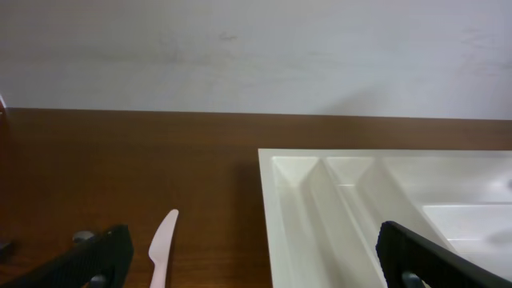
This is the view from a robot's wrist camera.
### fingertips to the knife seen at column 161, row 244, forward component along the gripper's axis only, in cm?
Along the gripper's pointing direction, the knife seen at column 161, row 244 lies ahead of the fingertips by 13.5 centimetres.

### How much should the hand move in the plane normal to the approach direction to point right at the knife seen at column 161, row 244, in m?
The alignment correction needed for the knife seen at column 161, row 244 in the tool frame is 0.105 metres left and 0.151 metres down.

